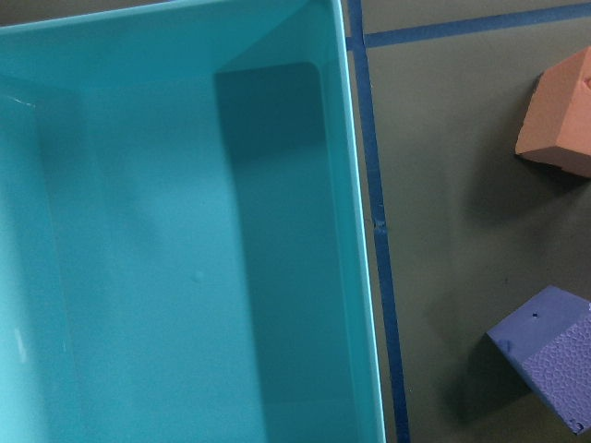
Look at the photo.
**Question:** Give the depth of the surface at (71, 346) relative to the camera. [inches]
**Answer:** About 13.5 in.

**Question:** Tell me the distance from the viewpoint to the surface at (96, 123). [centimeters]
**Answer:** Maybe 32.6 cm.

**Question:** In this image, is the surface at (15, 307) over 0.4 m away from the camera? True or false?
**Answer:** false

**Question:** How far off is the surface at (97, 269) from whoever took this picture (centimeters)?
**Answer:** Maybe 33.6 cm.

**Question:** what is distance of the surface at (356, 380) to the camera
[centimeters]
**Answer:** The surface at (356, 380) sits about 31.3 cm away.

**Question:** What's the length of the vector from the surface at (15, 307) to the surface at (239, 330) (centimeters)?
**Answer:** 15.8 cm or so.

